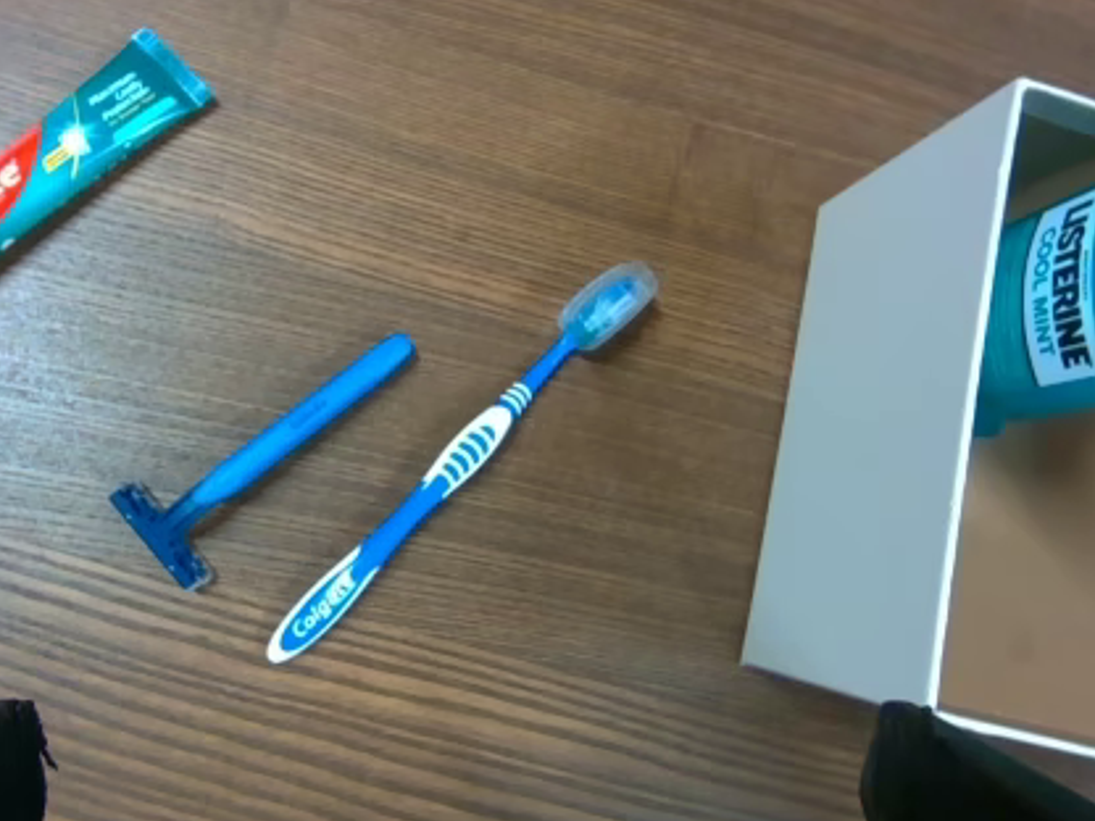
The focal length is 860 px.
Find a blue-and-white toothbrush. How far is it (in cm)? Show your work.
Pixel: (619, 293)
Endpoints: (266, 652), (646, 265)
Span in pixels = √((646 - 266)² + (652 - 265)²) = 542 px
True span ≈ 18.8 cm
Distance = focal length · true span / span in pixels = 860 · 18.8 / 542 = 29.8 cm
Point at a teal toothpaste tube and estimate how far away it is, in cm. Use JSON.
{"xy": [146, 93], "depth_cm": 29.6}
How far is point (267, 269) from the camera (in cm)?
30.5
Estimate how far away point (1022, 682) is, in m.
0.33
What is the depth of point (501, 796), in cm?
29.7
